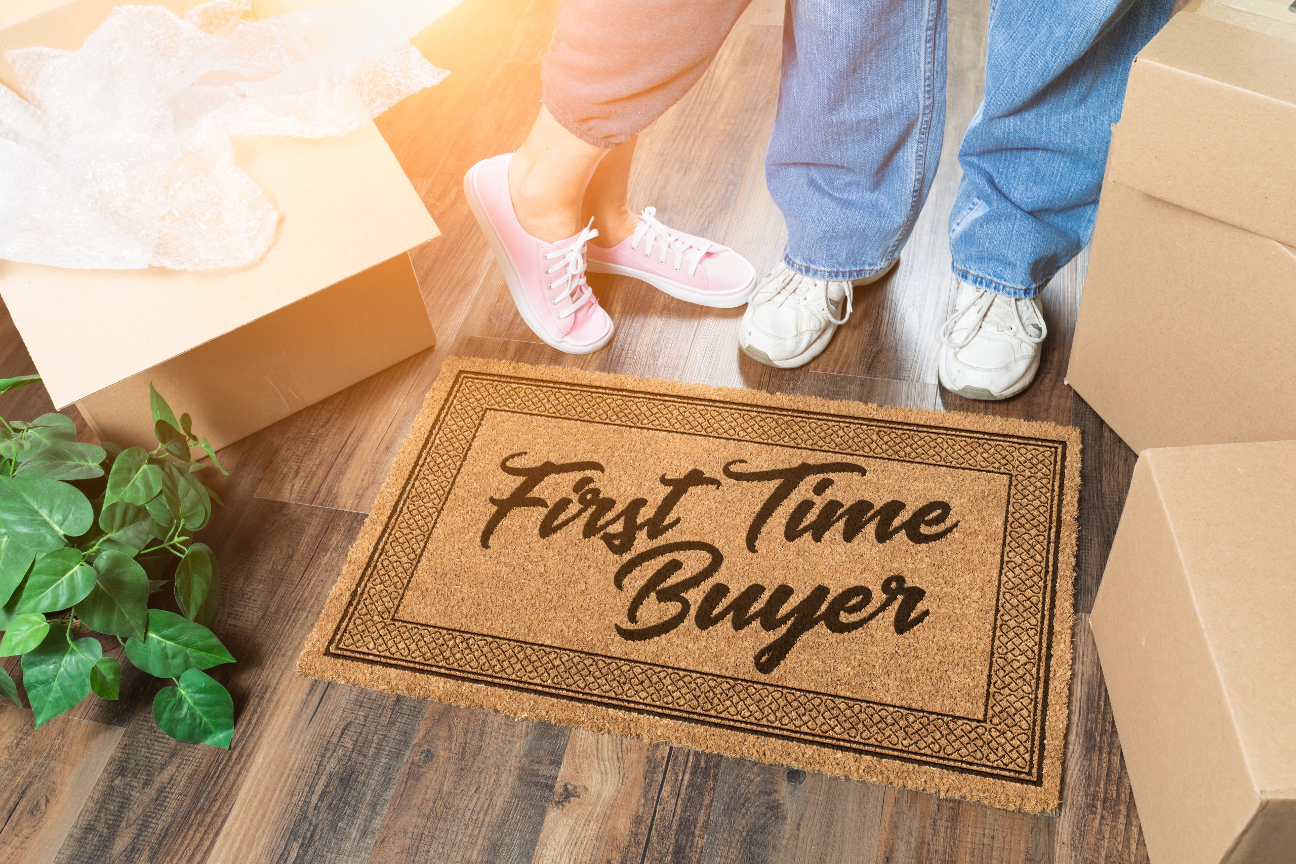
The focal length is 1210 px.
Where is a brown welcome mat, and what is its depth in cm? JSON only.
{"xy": [729, 578], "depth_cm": 116.7}
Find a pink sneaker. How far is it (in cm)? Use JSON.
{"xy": [537, 267], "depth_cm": 134.6}
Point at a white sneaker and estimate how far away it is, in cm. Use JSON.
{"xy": [796, 316], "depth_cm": 131.3}
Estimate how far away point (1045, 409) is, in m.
1.267
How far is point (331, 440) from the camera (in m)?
1.314
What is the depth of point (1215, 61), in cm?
94.7
